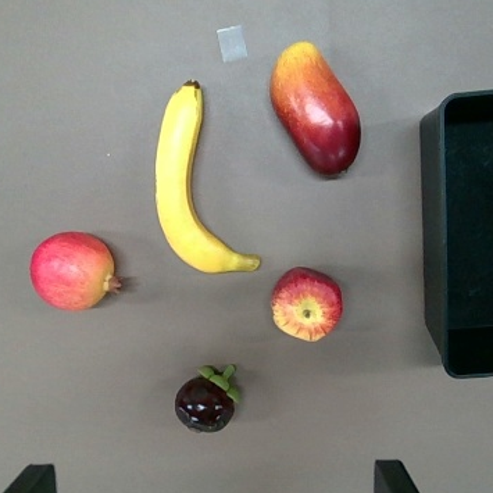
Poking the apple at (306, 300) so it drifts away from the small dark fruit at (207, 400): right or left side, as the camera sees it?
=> left
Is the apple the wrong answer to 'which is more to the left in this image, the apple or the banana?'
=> yes
